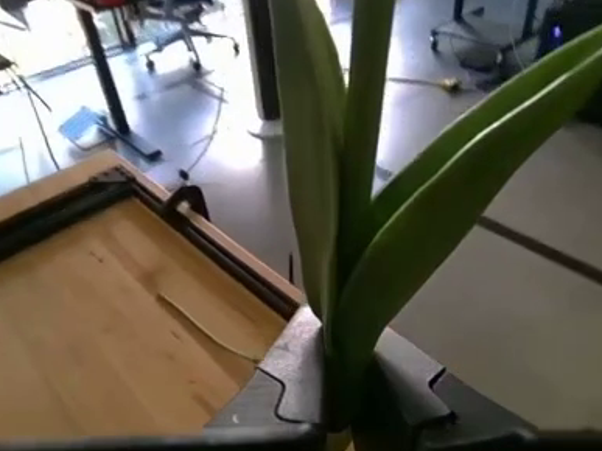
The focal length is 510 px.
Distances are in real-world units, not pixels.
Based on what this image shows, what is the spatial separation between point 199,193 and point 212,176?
1714mm

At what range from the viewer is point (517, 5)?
3.724 metres

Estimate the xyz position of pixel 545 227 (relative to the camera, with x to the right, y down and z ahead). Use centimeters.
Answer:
(98.1, 1.0, 202.8)

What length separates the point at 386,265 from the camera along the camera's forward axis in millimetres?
83

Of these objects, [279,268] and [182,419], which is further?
[279,268]

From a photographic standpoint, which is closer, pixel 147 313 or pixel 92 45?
pixel 147 313

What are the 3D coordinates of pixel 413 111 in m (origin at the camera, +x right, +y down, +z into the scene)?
(0.622, -0.634, 2.834)

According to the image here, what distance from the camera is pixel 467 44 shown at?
3.402 metres

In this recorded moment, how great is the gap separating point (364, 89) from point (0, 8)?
286.0 cm

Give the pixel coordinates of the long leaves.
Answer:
[476,134]

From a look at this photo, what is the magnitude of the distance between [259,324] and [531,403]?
3.806 ft

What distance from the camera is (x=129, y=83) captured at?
11.383 ft

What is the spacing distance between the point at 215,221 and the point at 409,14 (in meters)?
2.790

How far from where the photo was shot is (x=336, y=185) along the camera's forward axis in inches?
3.42

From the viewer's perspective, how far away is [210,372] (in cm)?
55.8

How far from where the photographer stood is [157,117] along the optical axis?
3042 millimetres

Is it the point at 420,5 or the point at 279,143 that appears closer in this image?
the point at 279,143

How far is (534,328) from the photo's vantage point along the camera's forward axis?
5.379ft
